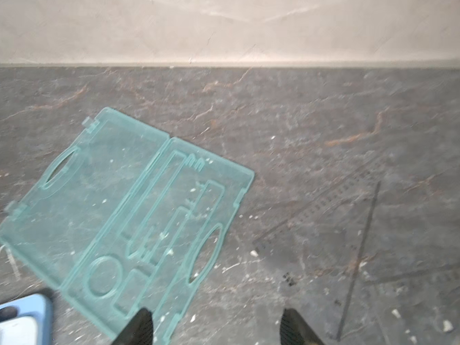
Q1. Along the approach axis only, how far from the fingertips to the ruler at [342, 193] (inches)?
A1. 8.7 inches or so.

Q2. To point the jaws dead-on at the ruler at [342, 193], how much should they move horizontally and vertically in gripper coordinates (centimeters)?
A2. You'd move 16.8 centimeters to the right and 6.1 centimeters down.

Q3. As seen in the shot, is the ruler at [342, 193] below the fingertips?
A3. No.

